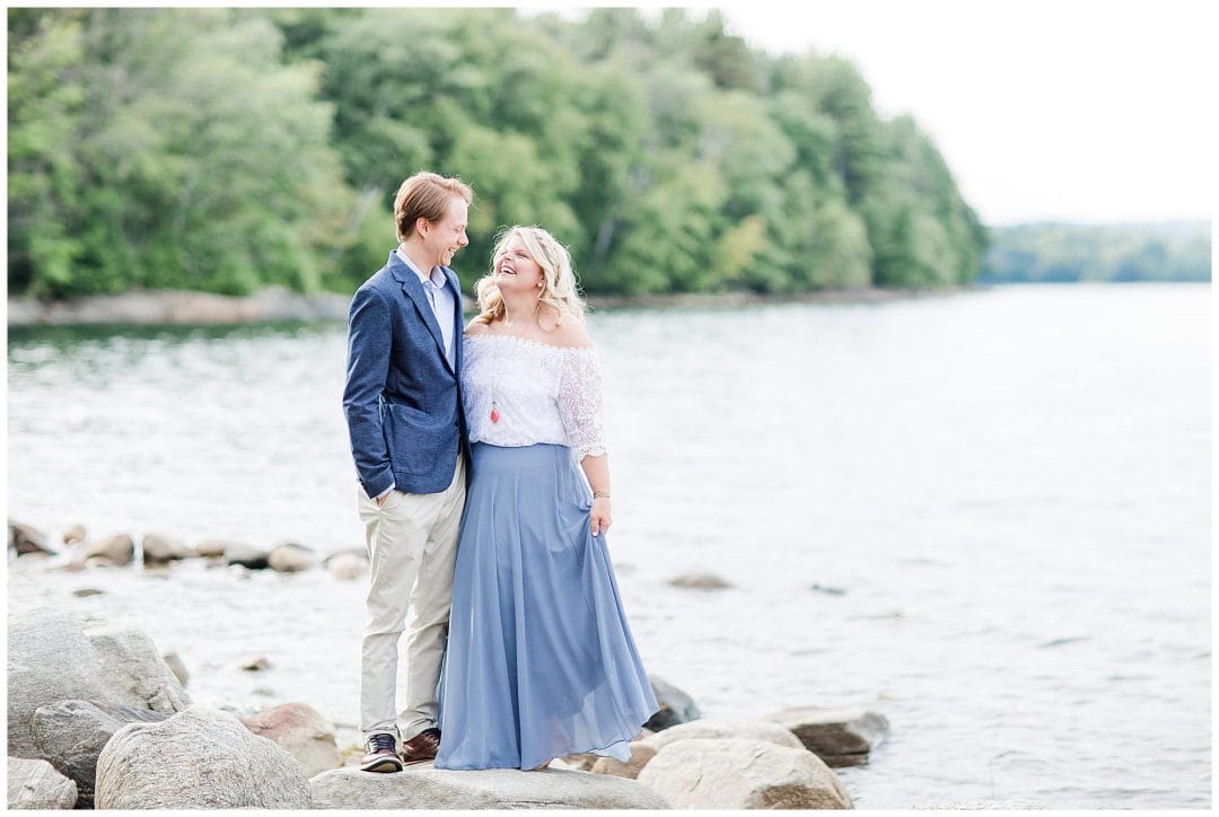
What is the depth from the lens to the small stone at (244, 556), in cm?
1196.9
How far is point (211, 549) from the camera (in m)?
12.211
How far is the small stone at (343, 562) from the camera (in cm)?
1174.2
